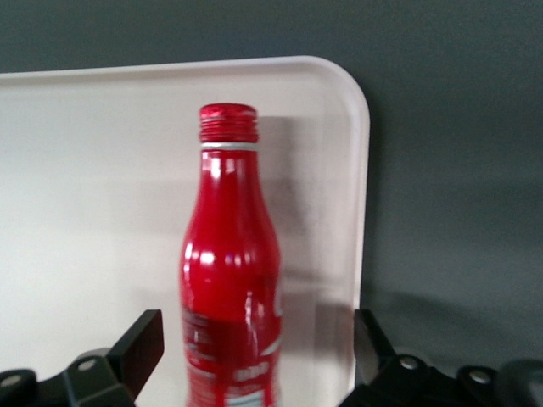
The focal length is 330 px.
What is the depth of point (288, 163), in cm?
18.6
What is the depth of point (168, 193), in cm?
20.7
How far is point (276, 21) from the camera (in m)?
0.18
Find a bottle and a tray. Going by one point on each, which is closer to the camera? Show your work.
Bottle: at (229, 267), depth ≈ 15.2 cm
Tray: at (100, 147), depth ≈ 21.5 cm
Depths: 15.2 < 21.5
Answer: bottle
